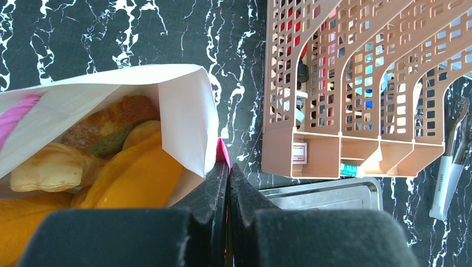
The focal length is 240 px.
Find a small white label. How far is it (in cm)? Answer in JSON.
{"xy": [299, 148], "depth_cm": 40.7}
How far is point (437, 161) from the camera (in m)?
0.554
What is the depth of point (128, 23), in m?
0.343
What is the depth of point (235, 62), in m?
0.397
